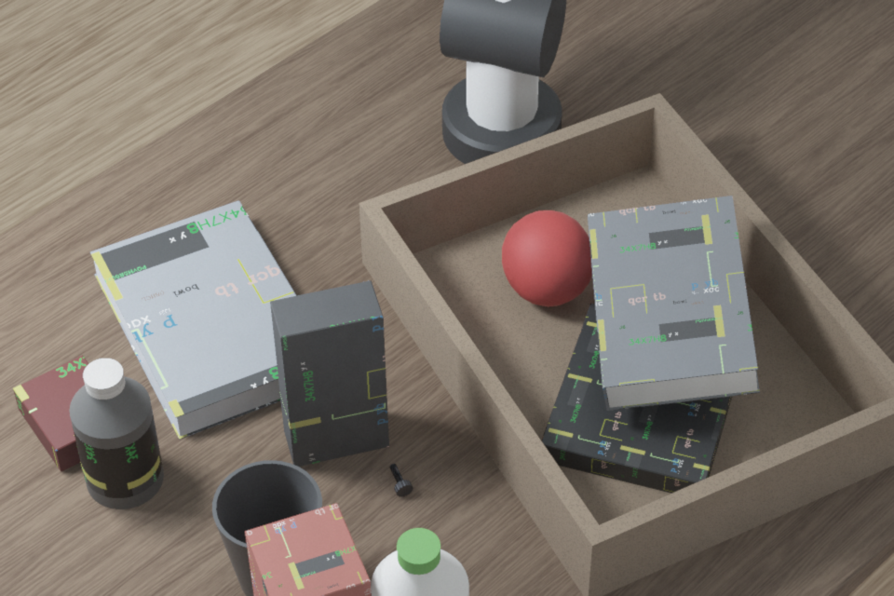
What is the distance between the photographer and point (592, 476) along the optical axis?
162.7 cm

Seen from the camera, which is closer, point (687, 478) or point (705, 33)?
point (687, 478)

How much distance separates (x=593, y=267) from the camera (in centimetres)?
166.4

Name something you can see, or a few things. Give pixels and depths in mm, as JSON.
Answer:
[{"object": "bottle", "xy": [116, 437], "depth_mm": 1544}, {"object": "book", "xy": [671, 304], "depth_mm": 1628}]

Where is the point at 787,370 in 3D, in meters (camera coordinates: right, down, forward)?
(0.286, 0.061, 1.699)

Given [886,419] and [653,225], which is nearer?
[886,419]

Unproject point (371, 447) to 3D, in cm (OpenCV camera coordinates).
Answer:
(-6.2, 12.1, 164.5)

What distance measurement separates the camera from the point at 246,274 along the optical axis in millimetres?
1741

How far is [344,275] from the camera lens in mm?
1779

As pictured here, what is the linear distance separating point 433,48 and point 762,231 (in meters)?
0.432

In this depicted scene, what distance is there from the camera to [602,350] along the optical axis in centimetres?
161.2

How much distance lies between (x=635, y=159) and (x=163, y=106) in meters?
1.313

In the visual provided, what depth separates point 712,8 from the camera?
2.016 meters

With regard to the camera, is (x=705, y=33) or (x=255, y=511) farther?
(x=705, y=33)

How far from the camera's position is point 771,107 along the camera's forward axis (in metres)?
1.919

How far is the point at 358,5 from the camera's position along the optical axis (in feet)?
10.371

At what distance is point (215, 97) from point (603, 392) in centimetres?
154.6

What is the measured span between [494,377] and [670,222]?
0.209 m
